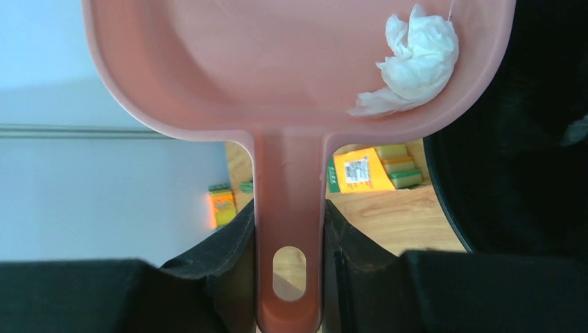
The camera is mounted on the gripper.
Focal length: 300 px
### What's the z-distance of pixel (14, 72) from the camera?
about 736 millimetres

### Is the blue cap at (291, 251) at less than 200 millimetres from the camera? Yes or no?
This photo doesn't show any blue cap.

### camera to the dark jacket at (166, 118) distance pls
I can't see the dark jacket here.

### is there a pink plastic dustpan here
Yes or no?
yes

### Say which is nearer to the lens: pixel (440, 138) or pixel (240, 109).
pixel (240, 109)

